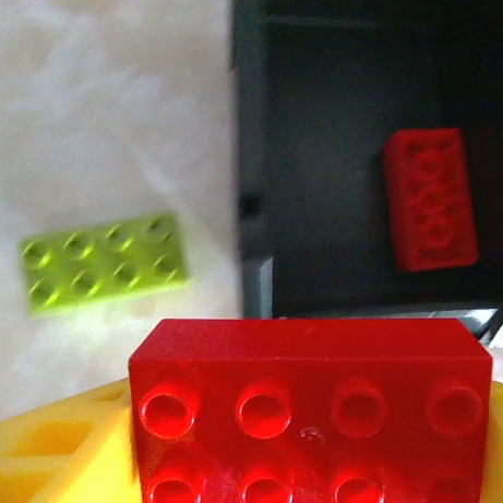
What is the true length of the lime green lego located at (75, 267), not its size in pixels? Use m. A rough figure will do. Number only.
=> 0.06
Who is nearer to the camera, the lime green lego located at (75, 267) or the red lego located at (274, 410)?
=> red lego
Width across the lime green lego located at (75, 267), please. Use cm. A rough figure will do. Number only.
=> 3
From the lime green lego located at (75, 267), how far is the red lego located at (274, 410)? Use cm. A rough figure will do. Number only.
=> 14
